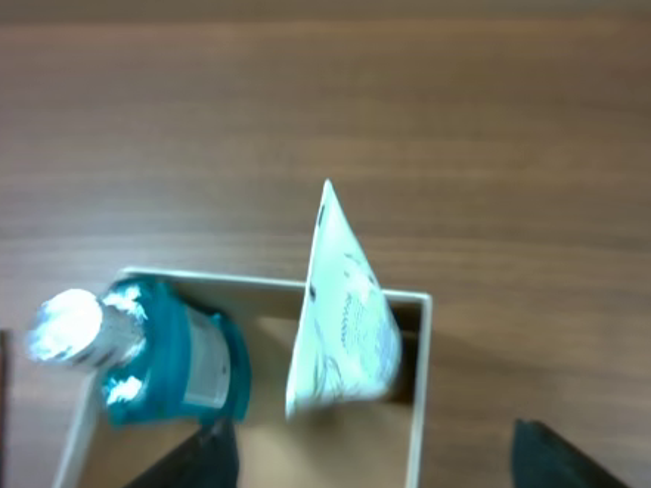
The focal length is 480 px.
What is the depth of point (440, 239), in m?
0.384
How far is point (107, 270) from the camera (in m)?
0.402
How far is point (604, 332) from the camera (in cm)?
34.9
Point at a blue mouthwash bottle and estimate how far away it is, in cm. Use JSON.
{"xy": [163, 345], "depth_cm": 24.2}
